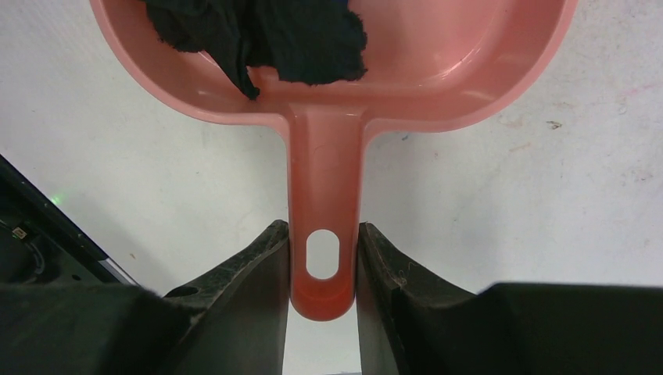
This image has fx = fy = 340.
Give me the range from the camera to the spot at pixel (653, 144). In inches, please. approximately 6.0 in
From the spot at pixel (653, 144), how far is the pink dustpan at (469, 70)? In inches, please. approximately 3.9 in
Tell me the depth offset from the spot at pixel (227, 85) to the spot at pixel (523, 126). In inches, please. approximately 1.0 in
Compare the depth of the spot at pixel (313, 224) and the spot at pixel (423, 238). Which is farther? the spot at pixel (423, 238)
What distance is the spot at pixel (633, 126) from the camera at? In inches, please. approximately 5.8 in
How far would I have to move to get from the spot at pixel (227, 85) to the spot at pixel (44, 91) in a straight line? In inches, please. approximately 4.2 in
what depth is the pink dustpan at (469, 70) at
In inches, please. approximately 5.1 in
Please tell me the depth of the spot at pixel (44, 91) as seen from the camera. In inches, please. approximately 6.4 in
